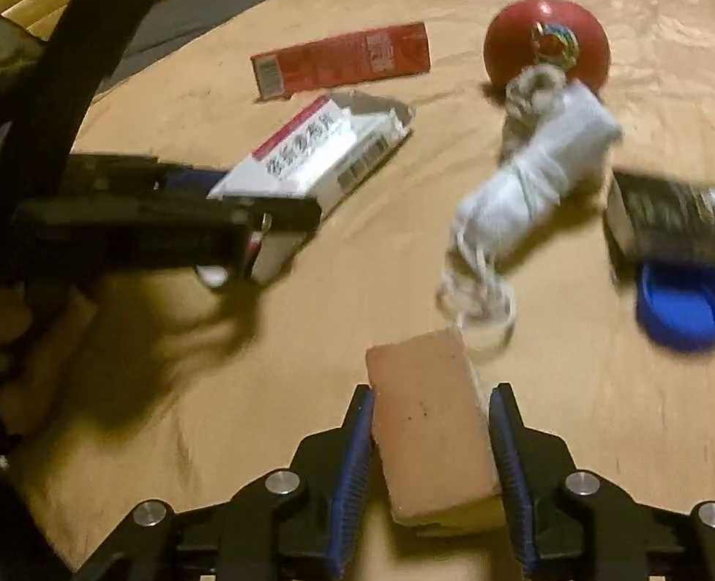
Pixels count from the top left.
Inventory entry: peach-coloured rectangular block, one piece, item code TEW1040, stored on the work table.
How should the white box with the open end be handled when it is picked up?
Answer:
It should be held lightly by its sides so that the thin cardboard is not crushed.
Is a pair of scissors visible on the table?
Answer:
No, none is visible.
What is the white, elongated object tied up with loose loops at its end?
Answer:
A bundle of white cord
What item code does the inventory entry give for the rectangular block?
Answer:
TEW1040
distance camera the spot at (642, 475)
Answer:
about 0.101 m
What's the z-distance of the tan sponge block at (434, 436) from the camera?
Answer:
about 0.103 m
